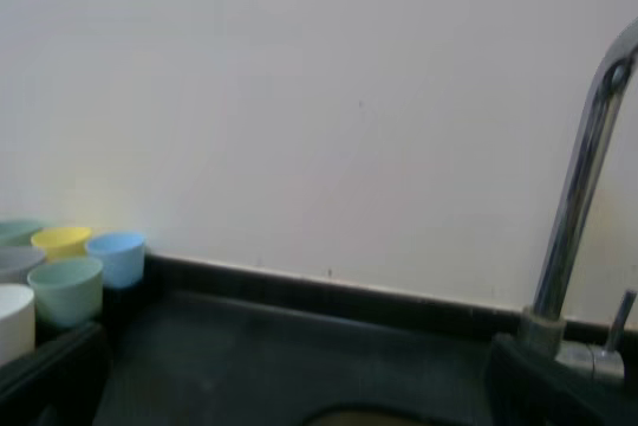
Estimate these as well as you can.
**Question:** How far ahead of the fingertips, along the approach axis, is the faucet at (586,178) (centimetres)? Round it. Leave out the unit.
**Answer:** 23

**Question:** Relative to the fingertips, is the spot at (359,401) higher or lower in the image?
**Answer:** lower

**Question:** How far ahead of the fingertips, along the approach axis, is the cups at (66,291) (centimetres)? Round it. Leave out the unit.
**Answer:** 25

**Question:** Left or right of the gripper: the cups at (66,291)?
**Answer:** left

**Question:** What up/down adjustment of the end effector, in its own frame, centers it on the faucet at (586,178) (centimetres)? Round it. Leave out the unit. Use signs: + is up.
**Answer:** -5

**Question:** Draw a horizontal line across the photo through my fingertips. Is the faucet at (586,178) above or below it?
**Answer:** above

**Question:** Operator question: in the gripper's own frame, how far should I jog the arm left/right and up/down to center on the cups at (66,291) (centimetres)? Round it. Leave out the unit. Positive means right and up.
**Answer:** -26, -19

